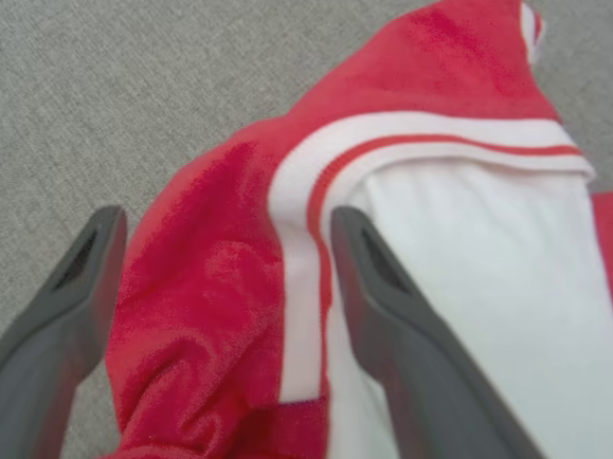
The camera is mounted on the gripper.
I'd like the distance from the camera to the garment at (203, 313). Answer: 144 mm.
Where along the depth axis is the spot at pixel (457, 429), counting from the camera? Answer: 70 mm.
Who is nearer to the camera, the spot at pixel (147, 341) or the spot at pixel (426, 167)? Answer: The spot at pixel (426, 167).
